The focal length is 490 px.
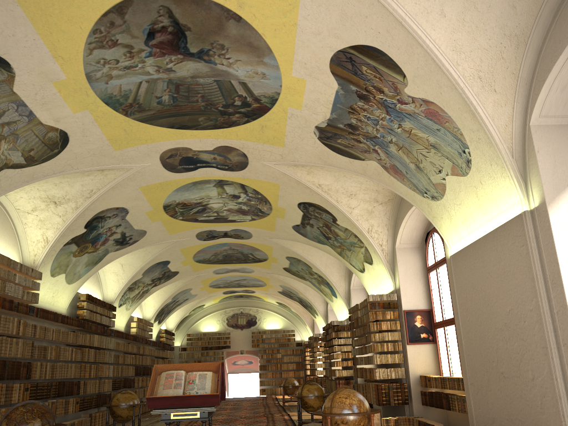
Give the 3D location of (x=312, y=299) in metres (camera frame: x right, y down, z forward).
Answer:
(1.71, 4.71, 30.10)

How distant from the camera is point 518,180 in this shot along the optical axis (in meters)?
7.73

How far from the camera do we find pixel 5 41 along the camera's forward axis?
7.93 metres

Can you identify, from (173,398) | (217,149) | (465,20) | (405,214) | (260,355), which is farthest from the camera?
(260,355)

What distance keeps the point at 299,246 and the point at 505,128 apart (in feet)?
47.1

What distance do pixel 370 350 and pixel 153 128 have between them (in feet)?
28.9

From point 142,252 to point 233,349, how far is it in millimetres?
19829

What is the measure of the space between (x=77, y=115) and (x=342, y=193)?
7.44 meters

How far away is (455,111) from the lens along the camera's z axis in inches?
317

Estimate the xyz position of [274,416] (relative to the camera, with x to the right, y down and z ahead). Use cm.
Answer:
(-39, 777, 1974)

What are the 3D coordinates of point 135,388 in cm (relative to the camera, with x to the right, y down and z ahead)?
(-829, 926, 2749)

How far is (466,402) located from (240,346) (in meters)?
29.6

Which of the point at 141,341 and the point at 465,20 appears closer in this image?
the point at 465,20

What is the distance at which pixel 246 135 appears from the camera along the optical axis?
40.2 feet

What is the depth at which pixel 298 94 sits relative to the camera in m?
10.0

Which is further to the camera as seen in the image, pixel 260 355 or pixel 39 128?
pixel 260 355

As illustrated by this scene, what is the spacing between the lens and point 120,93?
33.2 ft

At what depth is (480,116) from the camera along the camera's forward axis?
7685mm

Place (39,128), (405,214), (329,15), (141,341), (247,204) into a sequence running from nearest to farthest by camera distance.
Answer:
(329,15)
(39,128)
(405,214)
(247,204)
(141,341)

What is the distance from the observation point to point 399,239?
49.2 ft

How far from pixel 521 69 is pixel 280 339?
3327cm

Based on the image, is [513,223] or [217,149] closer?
[513,223]

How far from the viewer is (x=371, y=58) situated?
8.21 m
